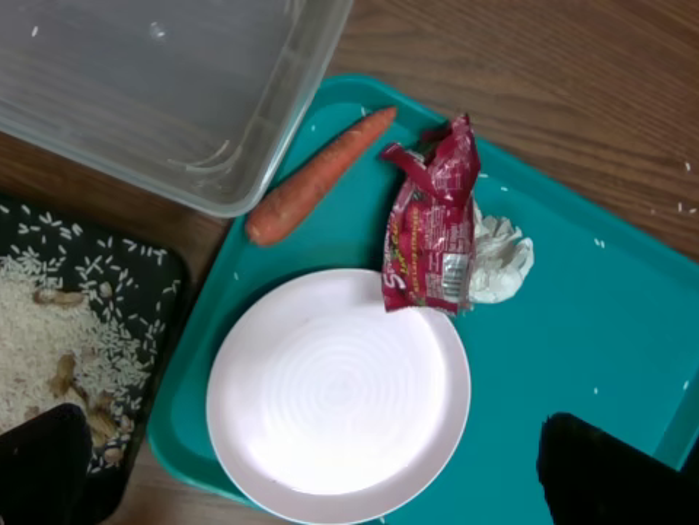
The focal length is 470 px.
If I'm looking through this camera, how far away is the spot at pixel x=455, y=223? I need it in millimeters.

319 millimeters.

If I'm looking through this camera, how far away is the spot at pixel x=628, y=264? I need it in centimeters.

39.2 centimeters.

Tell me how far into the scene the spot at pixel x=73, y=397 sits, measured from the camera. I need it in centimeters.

30.0 centimeters.

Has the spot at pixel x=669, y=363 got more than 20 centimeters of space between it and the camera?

Yes.

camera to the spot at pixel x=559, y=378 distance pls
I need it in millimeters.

389 millimeters.

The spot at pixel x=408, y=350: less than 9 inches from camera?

No.

